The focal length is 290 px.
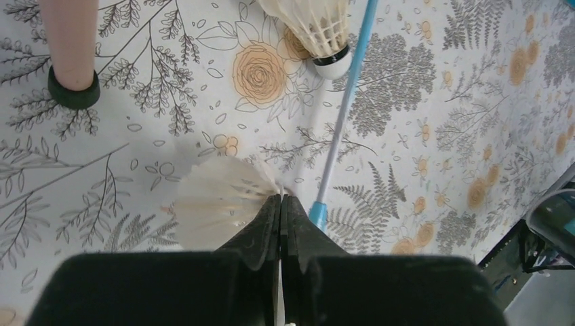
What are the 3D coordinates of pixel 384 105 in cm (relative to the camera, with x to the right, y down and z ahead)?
(8.5, -5.4, 25.8)

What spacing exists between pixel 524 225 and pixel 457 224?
0.194 m

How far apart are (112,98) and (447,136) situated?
310mm

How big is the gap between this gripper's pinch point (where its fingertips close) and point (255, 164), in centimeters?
6.0

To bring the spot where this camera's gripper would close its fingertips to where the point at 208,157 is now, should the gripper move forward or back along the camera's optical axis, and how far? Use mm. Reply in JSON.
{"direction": "forward", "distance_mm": 35}

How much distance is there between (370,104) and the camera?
0.249m

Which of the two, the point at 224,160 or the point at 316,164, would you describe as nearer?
the point at 224,160

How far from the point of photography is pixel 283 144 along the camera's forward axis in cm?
21.1

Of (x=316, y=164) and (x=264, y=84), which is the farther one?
(x=316, y=164)

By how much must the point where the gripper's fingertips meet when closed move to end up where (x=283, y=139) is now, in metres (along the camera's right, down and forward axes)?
(-0.002, -0.038, 0.061)

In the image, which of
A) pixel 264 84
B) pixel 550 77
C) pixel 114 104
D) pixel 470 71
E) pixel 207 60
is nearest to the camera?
pixel 114 104

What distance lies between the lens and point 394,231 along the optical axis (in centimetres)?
29.4

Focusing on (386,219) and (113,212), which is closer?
(113,212)

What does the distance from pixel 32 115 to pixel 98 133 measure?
28 mm

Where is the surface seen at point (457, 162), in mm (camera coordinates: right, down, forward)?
(194, -4, 333)

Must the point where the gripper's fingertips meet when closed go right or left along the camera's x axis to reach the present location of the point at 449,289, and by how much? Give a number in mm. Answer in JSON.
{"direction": "right", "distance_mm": 19}

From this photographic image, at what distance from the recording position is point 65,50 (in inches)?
3.76

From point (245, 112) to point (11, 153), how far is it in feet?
0.395

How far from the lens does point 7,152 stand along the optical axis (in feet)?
0.445

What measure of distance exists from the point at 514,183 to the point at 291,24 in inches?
16.81

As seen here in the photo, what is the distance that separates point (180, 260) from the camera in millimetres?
33

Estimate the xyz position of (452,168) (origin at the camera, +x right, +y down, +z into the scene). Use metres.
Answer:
(0.187, 0.003, 0.331)

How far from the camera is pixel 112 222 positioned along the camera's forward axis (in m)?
0.163

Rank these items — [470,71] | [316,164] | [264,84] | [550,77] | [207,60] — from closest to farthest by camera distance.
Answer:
1. [207,60]
2. [264,84]
3. [316,164]
4. [470,71]
5. [550,77]

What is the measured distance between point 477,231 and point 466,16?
0.266 metres

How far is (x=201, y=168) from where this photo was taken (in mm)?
183

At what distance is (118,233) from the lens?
16.5cm
